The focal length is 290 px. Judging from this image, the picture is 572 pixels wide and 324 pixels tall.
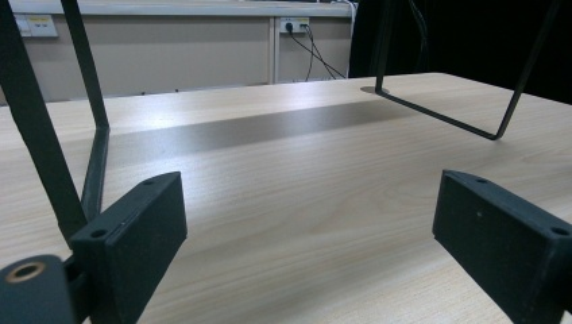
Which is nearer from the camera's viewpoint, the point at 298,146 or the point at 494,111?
the point at 298,146

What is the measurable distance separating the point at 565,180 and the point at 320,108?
0.332m

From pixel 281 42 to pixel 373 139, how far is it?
1256 mm

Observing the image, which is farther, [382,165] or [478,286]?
[382,165]

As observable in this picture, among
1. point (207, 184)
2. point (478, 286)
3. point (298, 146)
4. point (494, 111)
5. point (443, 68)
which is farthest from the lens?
point (443, 68)

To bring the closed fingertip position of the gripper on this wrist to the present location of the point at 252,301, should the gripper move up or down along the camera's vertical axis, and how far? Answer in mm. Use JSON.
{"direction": "down", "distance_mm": 79}

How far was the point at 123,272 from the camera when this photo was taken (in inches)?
2.50

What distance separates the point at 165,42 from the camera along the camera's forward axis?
1.309 metres

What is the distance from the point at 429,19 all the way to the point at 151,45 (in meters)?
1.193

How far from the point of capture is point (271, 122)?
448 millimetres

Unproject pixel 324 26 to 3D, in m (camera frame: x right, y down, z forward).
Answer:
(0.203, -0.717, 1.539)

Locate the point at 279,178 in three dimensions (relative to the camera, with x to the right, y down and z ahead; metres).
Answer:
(-0.006, 0.017, 0.306)

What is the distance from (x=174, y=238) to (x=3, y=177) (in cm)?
32.9

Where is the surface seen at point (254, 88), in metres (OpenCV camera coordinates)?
(-0.065, -0.153, 0.605)

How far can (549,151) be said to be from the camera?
0.381 metres

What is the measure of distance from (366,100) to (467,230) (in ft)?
1.659

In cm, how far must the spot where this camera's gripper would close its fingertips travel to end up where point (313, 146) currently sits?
26.6

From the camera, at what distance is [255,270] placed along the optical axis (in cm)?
20.2

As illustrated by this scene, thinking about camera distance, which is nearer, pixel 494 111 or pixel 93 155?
pixel 93 155

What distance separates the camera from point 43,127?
0.163 meters

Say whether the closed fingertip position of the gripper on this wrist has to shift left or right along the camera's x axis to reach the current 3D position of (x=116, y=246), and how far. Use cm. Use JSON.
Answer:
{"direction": "left", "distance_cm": 4.5}

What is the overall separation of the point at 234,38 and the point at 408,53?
816 millimetres

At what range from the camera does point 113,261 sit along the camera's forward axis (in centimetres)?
6.0

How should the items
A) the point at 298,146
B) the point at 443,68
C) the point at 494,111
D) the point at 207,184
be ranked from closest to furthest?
the point at 207,184 < the point at 298,146 < the point at 494,111 < the point at 443,68

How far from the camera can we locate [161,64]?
4.425ft

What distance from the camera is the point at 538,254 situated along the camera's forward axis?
64 millimetres

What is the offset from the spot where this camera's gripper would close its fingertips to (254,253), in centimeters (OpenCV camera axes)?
(-3.3, 5.9, 10.2)
